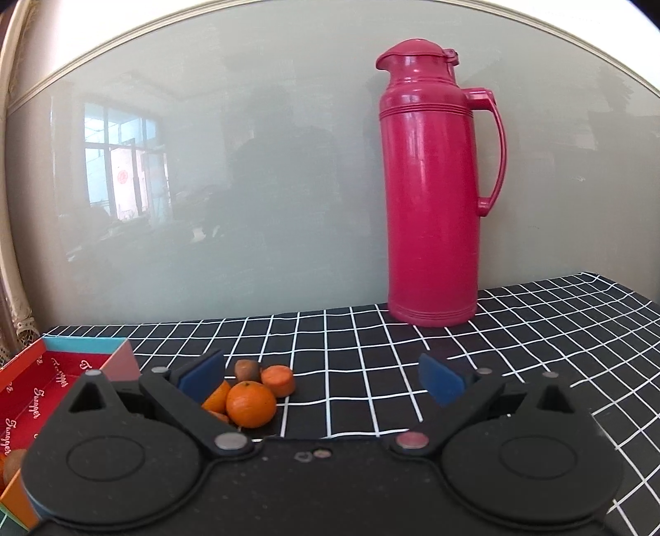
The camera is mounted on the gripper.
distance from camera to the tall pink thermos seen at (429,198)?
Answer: 34.5 cm
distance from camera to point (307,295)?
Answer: 49.0 cm
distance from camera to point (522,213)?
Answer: 45.8 cm
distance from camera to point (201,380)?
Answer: 10.6 cm
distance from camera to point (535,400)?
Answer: 6.4 cm
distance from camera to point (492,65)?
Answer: 38.0 cm
